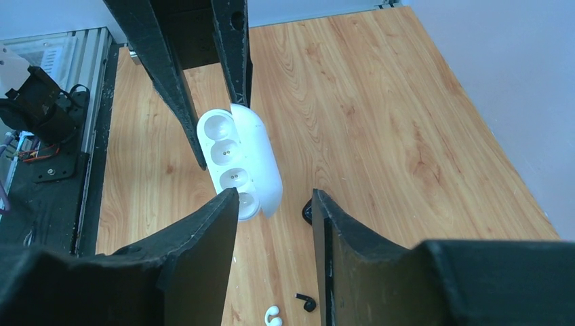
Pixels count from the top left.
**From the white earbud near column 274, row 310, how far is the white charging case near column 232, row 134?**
12.7 inches.

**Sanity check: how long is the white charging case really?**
2.4 inches.

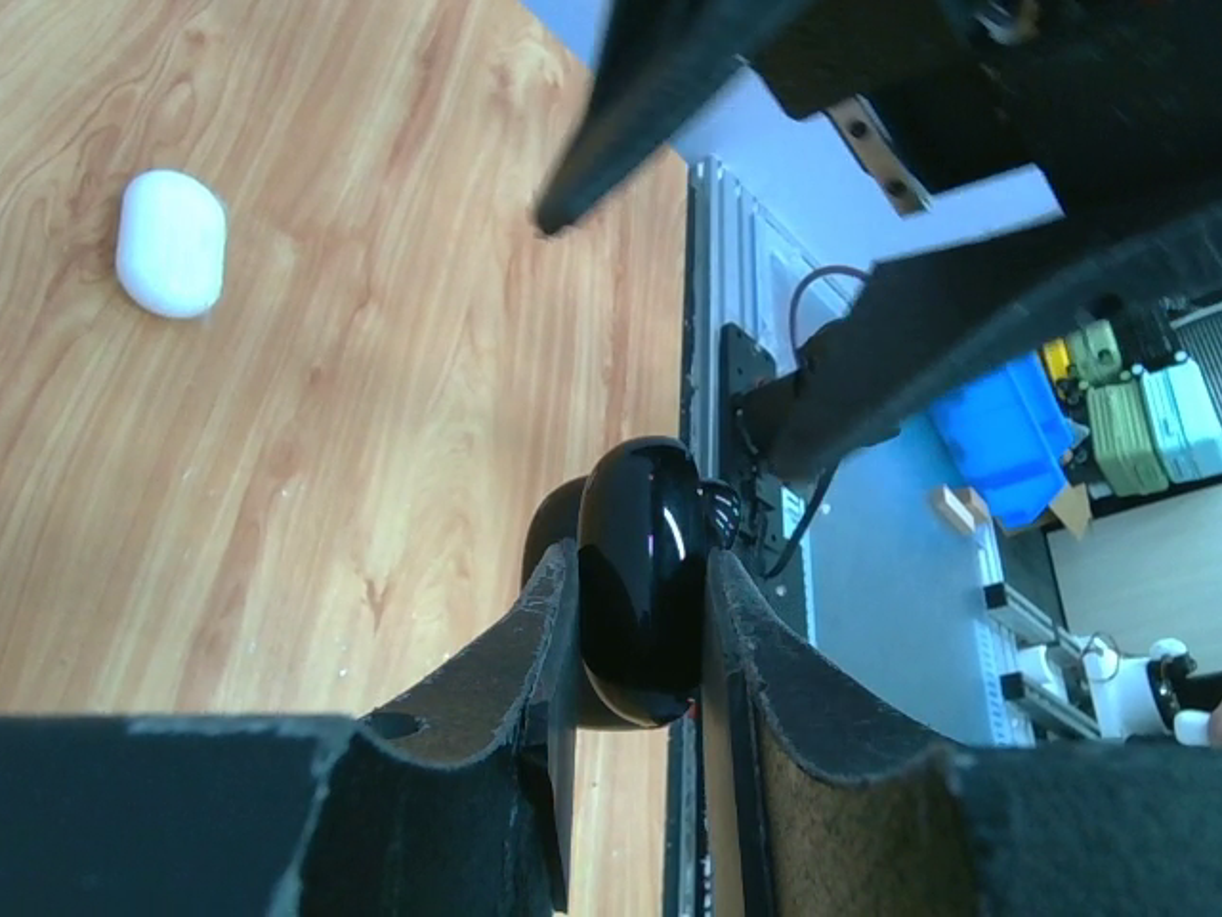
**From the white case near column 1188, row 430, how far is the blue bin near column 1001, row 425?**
131.1 inches.

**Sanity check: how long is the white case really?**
20.8 inches.

